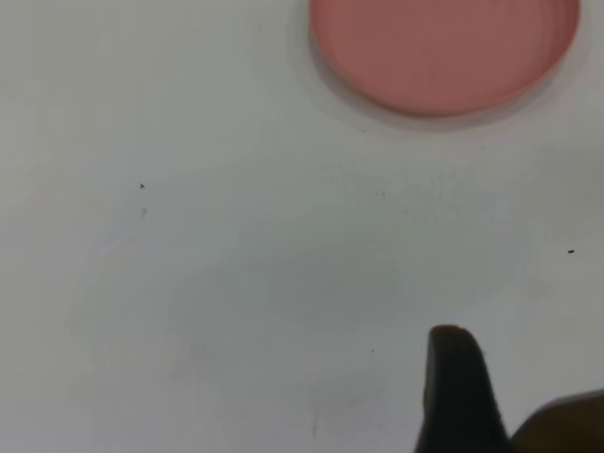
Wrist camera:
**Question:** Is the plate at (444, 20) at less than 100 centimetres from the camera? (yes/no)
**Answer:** yes

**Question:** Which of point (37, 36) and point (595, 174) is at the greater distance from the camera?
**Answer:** point (37, 36)

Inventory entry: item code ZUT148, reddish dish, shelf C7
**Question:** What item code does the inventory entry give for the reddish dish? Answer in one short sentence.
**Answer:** The item code is ZUT148.

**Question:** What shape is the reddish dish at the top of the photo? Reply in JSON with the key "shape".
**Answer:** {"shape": "round"}

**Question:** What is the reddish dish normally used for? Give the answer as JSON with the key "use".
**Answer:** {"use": "holding or serving food"}

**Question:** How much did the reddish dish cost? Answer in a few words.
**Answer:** Can't tell from the photo.

